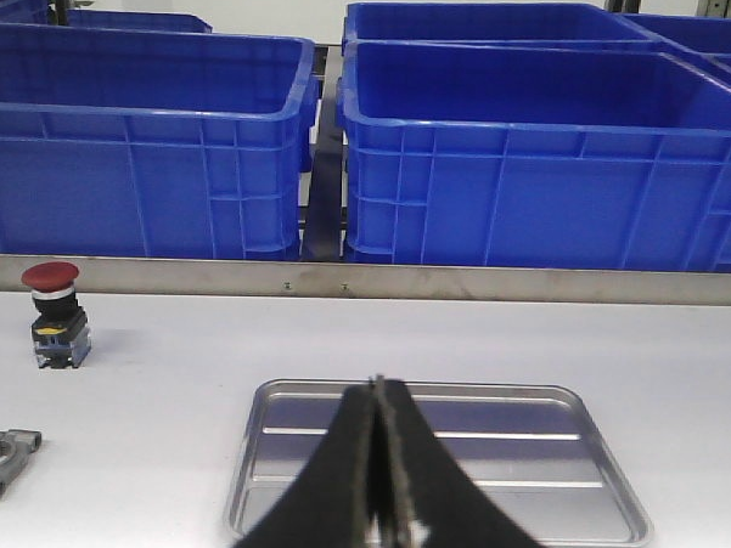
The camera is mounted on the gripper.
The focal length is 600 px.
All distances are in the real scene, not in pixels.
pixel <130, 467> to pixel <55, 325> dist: 14 cm
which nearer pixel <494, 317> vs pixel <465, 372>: pixel <465, 372>
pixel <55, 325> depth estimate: 45 cm
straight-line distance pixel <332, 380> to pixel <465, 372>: 11 cm
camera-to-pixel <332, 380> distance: 45 cm
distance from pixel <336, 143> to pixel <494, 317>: 42 cm
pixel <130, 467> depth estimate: 38 cm
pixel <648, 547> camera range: 34 cm
